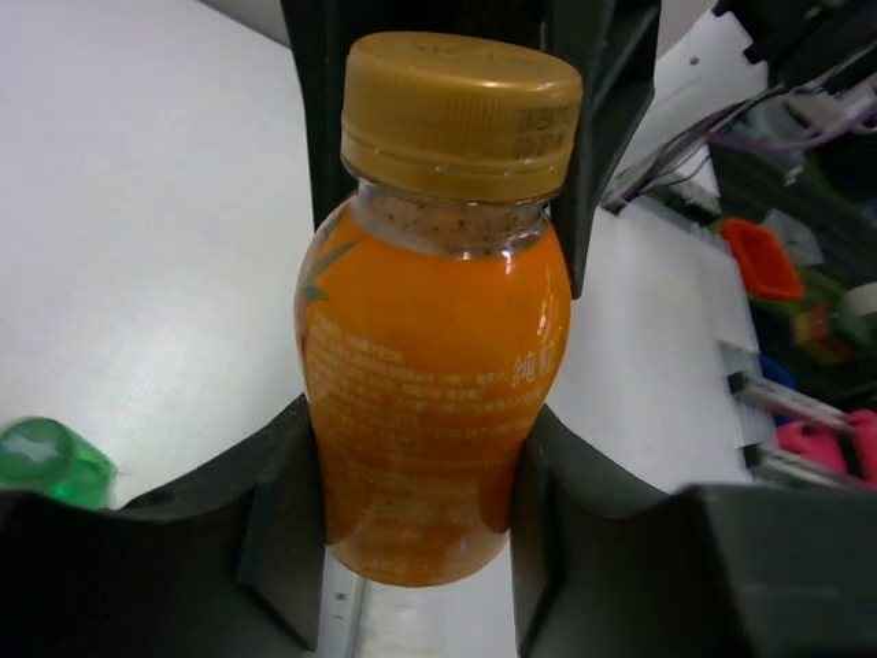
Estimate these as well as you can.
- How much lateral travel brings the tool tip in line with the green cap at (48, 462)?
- left: 6.4 inches
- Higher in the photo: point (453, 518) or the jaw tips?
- the jaw tips
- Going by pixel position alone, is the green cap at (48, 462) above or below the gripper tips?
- below
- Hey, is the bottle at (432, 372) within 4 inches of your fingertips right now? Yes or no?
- yes
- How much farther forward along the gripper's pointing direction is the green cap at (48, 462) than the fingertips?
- 0.8 inches
